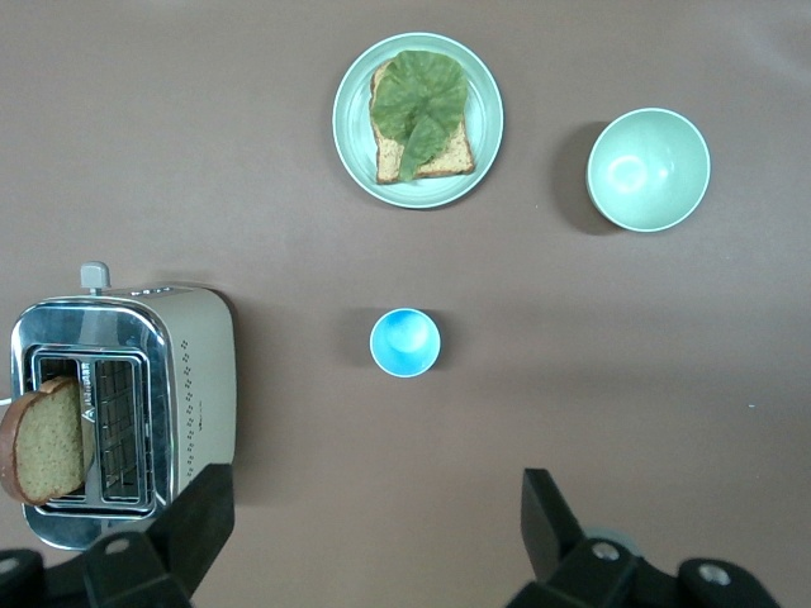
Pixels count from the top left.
After going 20 cm forward, am I still short of the toaster? Return a boolean.
Answer: True
Tell me which way, left or right, the TCP should go for the toaster.
Answer: Left.
